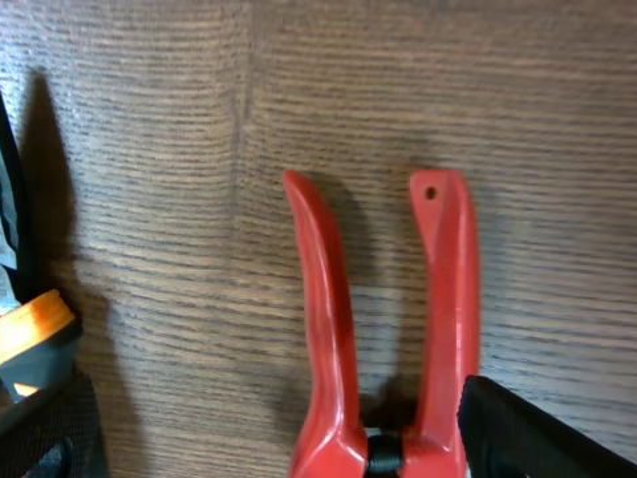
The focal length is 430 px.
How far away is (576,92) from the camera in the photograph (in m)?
0.120

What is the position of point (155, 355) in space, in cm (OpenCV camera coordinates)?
(-5.0, 3.6, 12.9)

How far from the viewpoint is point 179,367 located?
0.429 feet

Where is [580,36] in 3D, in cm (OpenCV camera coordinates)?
(6.8, -5.3, 11.7)

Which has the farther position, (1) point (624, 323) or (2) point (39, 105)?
(1) point (624, 323)

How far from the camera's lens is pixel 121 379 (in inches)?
5.14

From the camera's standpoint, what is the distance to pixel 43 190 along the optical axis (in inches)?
4.64

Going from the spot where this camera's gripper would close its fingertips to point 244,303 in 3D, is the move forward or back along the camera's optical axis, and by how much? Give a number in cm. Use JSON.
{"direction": "forward", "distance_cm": 3.3}

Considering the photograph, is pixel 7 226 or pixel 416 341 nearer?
pixel 7 226

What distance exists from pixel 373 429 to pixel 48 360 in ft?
0.317

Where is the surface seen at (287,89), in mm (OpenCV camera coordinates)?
(-9, -40, 116)

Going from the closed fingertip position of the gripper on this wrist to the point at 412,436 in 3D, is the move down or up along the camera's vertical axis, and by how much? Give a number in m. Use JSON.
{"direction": "down", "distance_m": 0.021}

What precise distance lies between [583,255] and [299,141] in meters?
0.087

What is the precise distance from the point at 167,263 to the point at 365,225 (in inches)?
2.31

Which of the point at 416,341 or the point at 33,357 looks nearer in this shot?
the point at 33,357

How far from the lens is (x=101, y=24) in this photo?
110 millimetres

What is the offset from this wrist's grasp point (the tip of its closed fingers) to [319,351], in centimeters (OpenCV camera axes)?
(0.9, -0.5, 2.0)

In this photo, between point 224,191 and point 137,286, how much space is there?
0.039 metres

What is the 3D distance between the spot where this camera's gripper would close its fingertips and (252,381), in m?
0.041

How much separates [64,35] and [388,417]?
146 mm

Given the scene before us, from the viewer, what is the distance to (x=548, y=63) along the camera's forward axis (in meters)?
0.118

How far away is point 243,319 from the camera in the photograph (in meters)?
0.128

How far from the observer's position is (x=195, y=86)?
0.115 m

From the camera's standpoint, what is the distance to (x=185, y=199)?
4.75 inches
